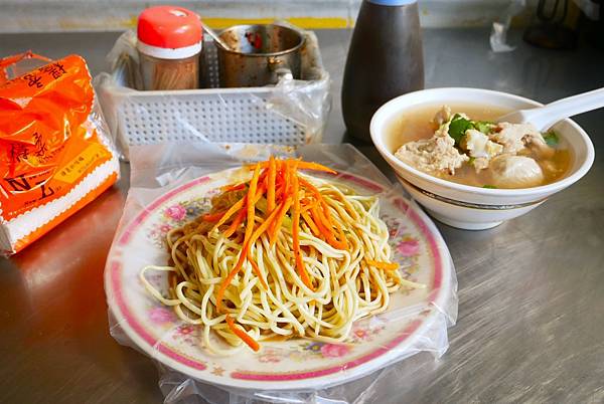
Can u tell how long the bowl of soup at column 477, row 154 is
I need it in inches. No need to be exact. Digits only. Answer: 7
Camera-wise, the floral patterned plate at column 289, row 353 or the white plastic basket, which is closer? Answer: floral patterned plate
Who is nearer to the camera, the clear plastic bag at column 361, row 381 or the bowl of soup at column 477, row 154? Answer: clear plastic bag
how big is the plate of cold noodles at column 277, row 275 lengthwise
I need it in inches. No need to be exact. Digits only. Answer: 9
how big is the white plastic basket lengthwise
I need it in inches. No need to be exact. Digits only. Answer: 8
Can you measure the bowl of soup at column 477, row 154 to the plate of cold noodles at column 277, row 275? I need it in inches. No need to be exact. Digits only. Answer: 7
